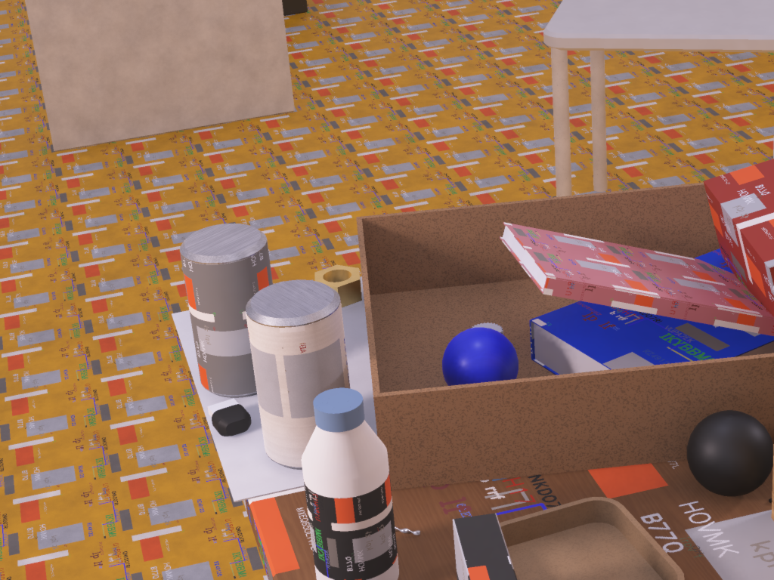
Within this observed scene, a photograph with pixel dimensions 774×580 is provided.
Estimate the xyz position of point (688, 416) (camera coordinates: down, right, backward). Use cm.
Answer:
(8.6, 20.5, -105.7)

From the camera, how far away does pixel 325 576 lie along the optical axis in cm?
96.6

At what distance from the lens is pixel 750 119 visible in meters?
3.478

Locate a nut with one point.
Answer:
[342,282]

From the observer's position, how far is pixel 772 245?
1.096 meters

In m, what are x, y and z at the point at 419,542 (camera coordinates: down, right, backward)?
(0.165, 0.021, -1.014)

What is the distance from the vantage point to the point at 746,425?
1.007m

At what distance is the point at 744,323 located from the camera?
3.619ft

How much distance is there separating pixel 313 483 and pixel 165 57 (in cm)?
282.0

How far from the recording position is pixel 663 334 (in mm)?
1154

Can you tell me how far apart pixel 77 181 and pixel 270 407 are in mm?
2501

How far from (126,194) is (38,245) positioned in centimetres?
28.0

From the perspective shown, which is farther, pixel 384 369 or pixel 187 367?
pixel 187 367

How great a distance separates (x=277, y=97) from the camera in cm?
374.7

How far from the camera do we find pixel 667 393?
1.048m

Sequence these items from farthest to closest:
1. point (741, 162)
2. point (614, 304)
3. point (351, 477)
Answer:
point (741, 162)
point (614, 304)
point (351, 477)

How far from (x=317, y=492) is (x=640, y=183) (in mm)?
2371

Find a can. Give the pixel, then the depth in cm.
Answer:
[295, 361], 105.7 cm

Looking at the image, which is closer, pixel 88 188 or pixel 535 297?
pixel 535 297
